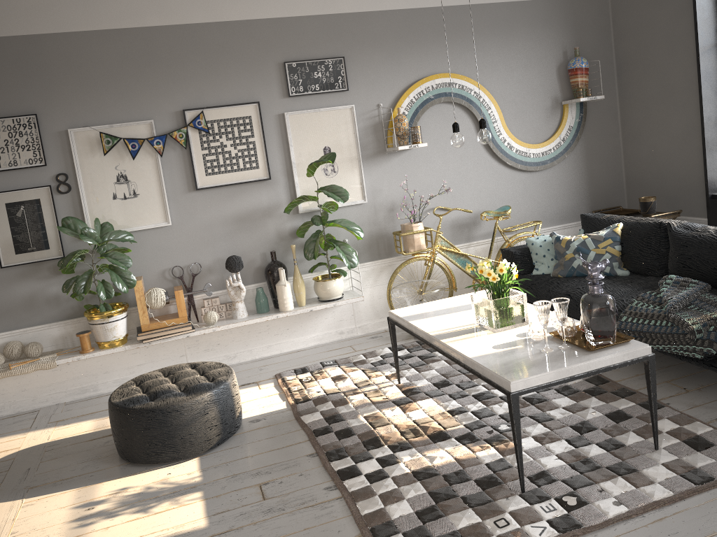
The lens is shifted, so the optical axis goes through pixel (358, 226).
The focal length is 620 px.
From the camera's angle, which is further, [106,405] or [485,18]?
[485,18]

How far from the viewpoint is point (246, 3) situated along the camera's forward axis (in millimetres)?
4724

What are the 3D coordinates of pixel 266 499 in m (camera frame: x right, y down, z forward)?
(-0.42, 1.26, 2.85)

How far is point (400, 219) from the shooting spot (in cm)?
508

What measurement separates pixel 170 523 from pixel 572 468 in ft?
5.92

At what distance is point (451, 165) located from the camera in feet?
17.5

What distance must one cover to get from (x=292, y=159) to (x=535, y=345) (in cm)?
263

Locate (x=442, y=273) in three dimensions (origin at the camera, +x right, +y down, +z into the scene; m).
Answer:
(0.73, 0.41, 5.39)

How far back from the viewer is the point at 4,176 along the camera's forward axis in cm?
432

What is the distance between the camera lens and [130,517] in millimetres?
2859

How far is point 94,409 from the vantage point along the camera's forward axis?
430cm

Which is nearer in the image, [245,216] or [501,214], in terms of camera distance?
[245,216]

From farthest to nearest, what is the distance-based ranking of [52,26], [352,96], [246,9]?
1. [352,96]
2. [246,9]
3. [52,26]

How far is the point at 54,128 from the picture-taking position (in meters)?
4.39

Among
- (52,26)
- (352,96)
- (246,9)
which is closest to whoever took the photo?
(52,26)

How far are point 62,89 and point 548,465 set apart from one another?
3930 mm

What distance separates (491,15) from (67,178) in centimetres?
367

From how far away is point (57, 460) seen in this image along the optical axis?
140 inches

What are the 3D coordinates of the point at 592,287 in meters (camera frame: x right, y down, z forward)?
(1.06, 0.28, 2.80)

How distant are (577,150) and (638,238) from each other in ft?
5.39

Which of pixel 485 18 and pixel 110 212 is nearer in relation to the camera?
pixel 110 212

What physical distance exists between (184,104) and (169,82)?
0.19 m

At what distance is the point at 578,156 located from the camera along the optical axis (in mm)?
5728
